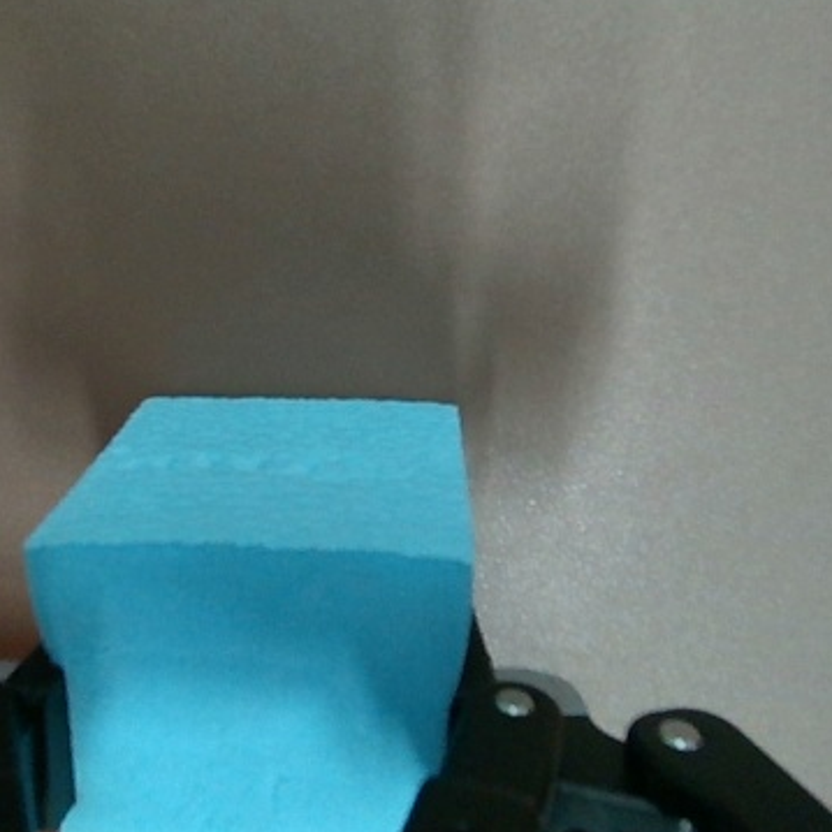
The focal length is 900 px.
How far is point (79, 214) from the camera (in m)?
0.166
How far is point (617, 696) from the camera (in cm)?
18.0
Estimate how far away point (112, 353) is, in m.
0.171
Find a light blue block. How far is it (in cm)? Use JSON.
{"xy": [251, 573], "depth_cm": 11.5}
